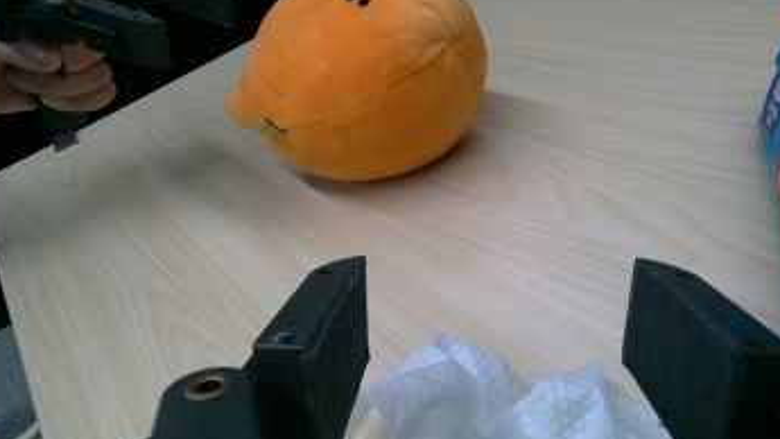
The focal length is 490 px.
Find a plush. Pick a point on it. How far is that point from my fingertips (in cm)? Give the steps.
Where the fingertips would meet: pixel (488, 284), depth: about 11.2 cm
Plush: pixel (358, 91), depth: about 23.5 cm
Ahead = object depth - fingertip depth = 23.5 - 11.2 = 12.3 cm
Right of the fingertips: about -5.2 cm
Down from the fingertips: about -8.5 cm
Distance = sqrt(ahead^2 + right^2 + down^2) = sqrt(12.3^2 + (-5.2)^2 + (-8.5)^2) = 15.8 cm
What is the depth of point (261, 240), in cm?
28.6
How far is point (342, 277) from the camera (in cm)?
9.1
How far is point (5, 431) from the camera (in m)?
1.169
